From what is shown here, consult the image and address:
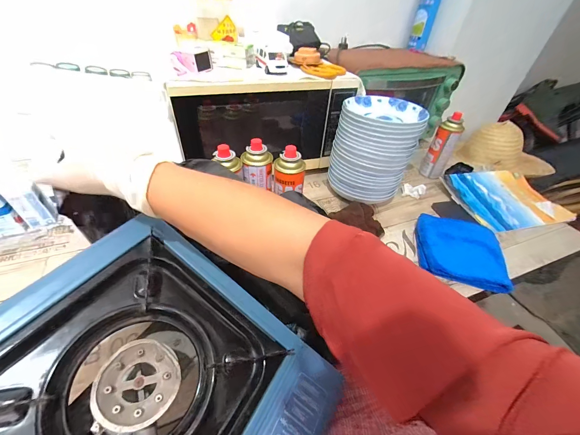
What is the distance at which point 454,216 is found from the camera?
2.318 ft

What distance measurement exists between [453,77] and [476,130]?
1.042 feet

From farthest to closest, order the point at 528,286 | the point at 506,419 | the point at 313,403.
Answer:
the point at 528,286
the point at 313,403
the point at 506,419

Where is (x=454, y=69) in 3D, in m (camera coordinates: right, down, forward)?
(0.502, -0.450, 0.785)

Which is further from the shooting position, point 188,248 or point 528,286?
point 528,286

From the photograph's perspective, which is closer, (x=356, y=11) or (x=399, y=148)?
(x=399, y=148)

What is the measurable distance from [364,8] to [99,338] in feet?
3.906

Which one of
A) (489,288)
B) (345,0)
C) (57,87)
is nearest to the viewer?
(489,288)

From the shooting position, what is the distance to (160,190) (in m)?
0.241

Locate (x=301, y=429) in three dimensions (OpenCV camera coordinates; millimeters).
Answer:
(11, 219, 266)

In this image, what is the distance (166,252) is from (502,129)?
114.8 centimetres

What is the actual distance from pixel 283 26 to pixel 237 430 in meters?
0.930

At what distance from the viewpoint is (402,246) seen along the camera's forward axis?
59.0cm

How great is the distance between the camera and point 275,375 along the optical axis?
28.5 cm

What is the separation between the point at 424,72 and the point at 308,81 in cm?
44.5

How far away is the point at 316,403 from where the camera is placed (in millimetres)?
285

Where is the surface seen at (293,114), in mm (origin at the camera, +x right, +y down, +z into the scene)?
(10, -291, 725)

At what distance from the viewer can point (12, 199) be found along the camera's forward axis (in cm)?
52.0

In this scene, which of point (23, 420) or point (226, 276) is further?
point (226, 276)

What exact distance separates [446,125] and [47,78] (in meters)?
0.998

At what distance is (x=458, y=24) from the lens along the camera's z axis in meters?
0.811

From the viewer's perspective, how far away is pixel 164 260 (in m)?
0.300

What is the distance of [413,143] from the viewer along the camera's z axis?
0.590m
